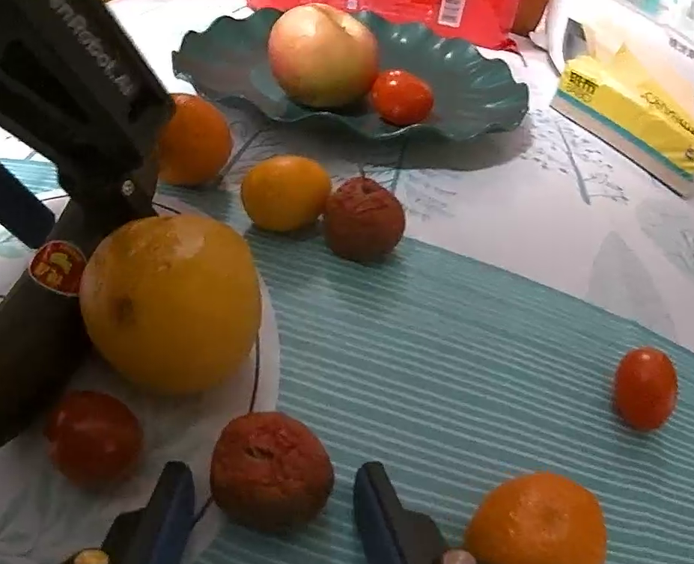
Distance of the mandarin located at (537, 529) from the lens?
about 90 millimeters
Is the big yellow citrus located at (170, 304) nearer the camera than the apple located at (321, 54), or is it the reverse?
the big yellow citrus
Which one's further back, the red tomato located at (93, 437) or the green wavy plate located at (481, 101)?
the green wavy plate
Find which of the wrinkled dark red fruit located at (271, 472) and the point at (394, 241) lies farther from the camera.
the point at (394, 241)
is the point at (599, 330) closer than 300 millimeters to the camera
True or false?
true
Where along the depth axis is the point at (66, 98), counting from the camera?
about 81 millimeters
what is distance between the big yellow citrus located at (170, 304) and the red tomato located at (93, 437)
about 41 millimeters
